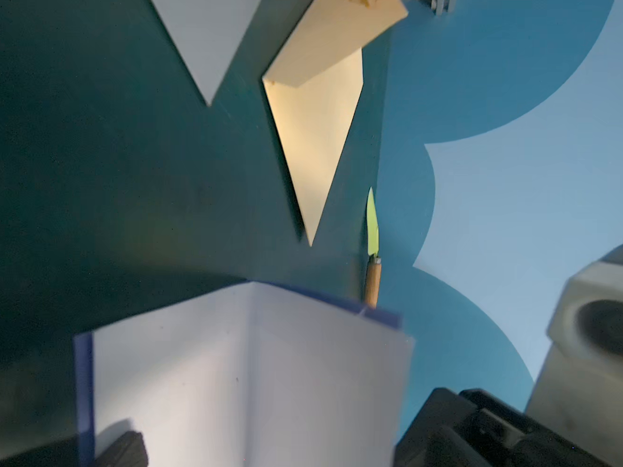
How far into the scene is the spot at pixel (95, 342), counting from the camera, in millimeters?

roughly 74 millimeters

What depth would a depth sensor at the camera report for the spot at pixel (601, 94), in millimeters?

roughly 523 millimeters

How far is the spot at pixel (209, 373) from me, looking through this camera, in millimeters?

roughly 123 millimeters

Let me check the distance from the spot at pixel (95, 342) to the spot at pixel (353, 293). Answer in millimeters.

roughly 370 millimeters

What's the depth to the spot at pixel (612, 195), in millimeters?

roughly 521 millimeters

